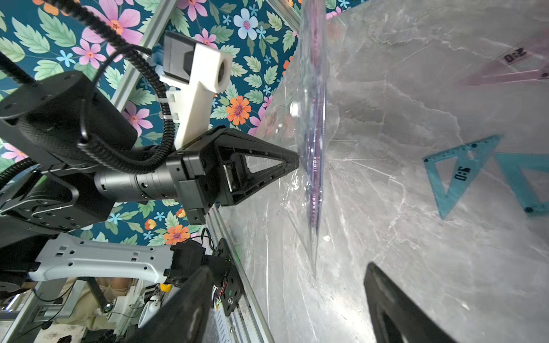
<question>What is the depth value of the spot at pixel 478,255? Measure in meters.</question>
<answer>The camera is 0.192 meters from the spot at pixel 478,255.</answer>
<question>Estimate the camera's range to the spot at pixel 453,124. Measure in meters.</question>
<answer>Depth: 0.251 meters.</answer>
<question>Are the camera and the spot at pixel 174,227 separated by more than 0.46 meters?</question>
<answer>yes</answer>
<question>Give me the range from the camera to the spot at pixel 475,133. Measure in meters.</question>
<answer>0.229 meters.</answer>
